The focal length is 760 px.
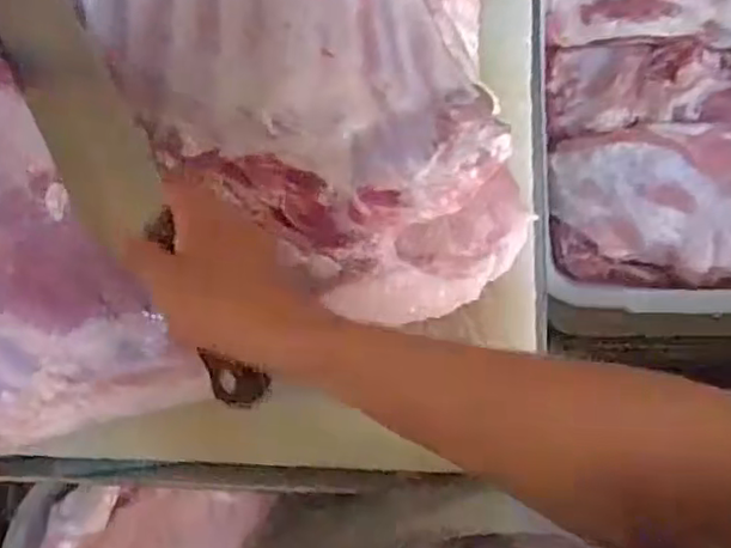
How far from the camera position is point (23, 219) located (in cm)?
46.7

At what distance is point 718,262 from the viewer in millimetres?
768

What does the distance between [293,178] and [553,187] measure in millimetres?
407

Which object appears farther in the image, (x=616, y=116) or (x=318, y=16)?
(x=616, y=116)

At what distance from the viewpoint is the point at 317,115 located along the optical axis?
46.2 cm

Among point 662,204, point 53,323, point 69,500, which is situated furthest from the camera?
point 69,500

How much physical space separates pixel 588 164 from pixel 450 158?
342mm

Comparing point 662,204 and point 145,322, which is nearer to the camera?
point 145,322

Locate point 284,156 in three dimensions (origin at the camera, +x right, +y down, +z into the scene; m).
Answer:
(-0.050, -0.072, 0.460)

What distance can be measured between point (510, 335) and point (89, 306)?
0.269 metres

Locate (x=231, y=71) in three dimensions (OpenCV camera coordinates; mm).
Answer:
(-85, -128, 468)

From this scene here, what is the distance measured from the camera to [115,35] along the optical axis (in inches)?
18.60

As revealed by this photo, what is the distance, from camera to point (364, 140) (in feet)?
1.519

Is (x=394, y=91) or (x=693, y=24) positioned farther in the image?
(x=693, y=24)

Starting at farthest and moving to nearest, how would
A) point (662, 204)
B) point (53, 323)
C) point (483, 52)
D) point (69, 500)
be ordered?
point (69, 500), point (662, 204), point (483, 52), point (53, 323)

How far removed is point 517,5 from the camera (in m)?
0.515

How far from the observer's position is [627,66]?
827 millimetres

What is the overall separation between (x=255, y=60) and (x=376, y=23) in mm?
78

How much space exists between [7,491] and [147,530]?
0.764 feet

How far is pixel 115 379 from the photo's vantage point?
1.495 feet

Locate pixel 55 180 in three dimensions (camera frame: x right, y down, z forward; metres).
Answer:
(-0.203, -0.062, 0.475)

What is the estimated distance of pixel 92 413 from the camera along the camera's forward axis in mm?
454

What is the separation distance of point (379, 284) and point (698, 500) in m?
0.211
